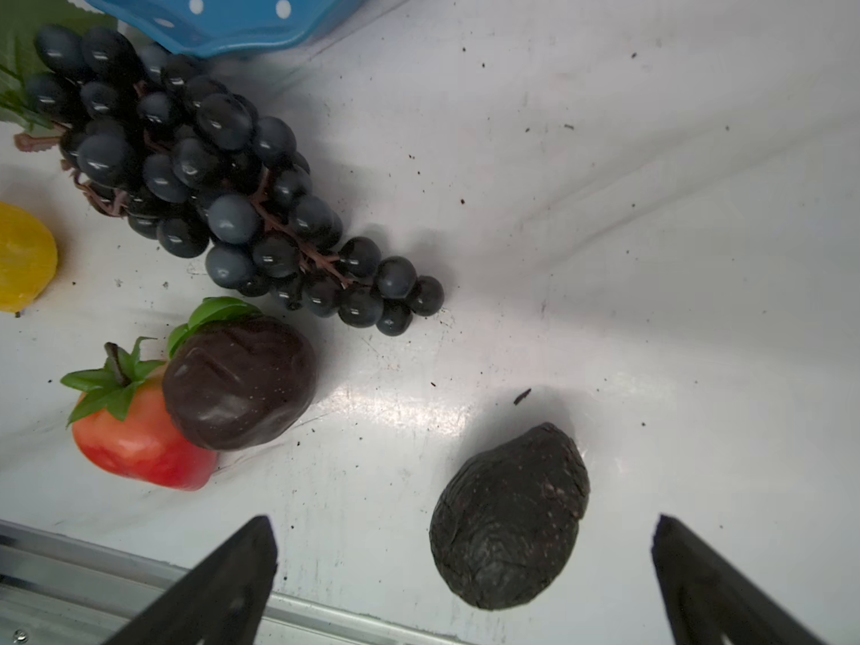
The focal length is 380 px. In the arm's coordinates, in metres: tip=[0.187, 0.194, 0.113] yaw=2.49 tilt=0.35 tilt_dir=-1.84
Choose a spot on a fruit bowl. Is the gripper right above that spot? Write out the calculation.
Fruit bowl: pixel (196, 27)
Where the gripper would land: (493, 404)
Error right in the picture ≈ -0.136 m
Error up in the picture ≈ 0.167 m
Picture right, in the arm's axes = (cos(yaw), sin(yaw)) = (cos(2.49), sin(2.49)) = (-0.795, 0.606)
Picture up, in the arm's axes = (-sin(yaw), cos(yaw)) = (-0.606, -0.795)
Move = error right · picture right + error up · picture up = -0.136 · (-0.795, 0.606) + 0.167 · (-0.606, -0.795) = (0.007, -0.215) m
New position = tip + move = (0.187, 0.194) + (0.007, -0.215) = (0.194, -0.021) m
Length of the move = √(0.007² + (-0.215)²) = 0.215 m
Lined up (within 0.02 m)? 0.215 ≥ 0.02, so no
